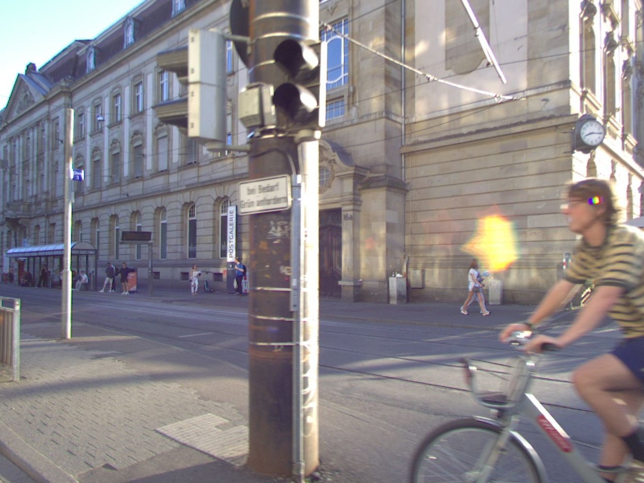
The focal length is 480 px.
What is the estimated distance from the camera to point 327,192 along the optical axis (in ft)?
69.0

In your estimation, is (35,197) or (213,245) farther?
(35,197)

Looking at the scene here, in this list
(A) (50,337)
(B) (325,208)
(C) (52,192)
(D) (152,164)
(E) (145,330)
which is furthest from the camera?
(C) (52,192)

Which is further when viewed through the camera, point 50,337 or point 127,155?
point 127,155

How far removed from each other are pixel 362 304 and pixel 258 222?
884 cm

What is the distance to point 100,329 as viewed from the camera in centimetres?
1235

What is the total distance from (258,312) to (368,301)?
5.27 m

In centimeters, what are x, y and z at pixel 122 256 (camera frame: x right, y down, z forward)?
(-1485, 107, 3503)

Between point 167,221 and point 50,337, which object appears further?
point 167,221

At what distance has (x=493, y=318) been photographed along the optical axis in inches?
538

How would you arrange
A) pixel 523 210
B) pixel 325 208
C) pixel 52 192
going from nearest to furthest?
pixel 523 210, pixel 325 208, pixel 52 192

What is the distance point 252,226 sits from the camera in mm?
26074

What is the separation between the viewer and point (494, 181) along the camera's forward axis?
18485 millimetres

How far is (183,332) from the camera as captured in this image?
38.4ft

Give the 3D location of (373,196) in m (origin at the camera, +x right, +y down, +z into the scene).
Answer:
(2.10, -1.78, 20.04)

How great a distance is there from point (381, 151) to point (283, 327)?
32.2 ft

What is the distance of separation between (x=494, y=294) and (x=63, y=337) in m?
13.9

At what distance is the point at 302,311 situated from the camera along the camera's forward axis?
675 inches

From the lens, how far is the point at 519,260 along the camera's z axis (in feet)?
58.0

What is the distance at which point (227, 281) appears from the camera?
26.4 meters

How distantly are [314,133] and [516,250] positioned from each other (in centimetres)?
1625

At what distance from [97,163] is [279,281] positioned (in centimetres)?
2387

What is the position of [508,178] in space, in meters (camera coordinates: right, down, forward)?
(6.77, -2.22, 18.15)
